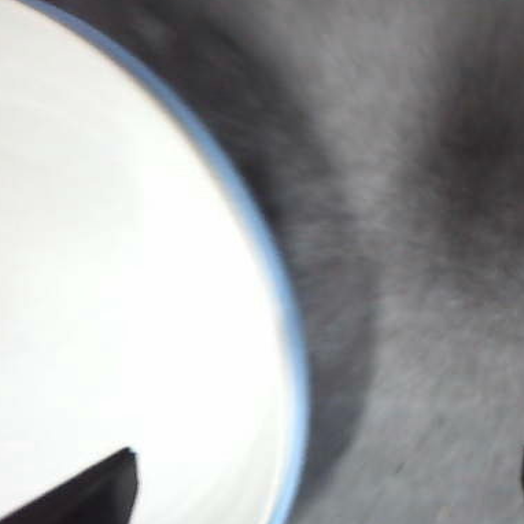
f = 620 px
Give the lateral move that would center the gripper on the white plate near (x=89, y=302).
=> left 7.3 cm
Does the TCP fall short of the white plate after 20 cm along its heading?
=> no
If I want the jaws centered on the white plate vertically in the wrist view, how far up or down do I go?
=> up 0.9 cm
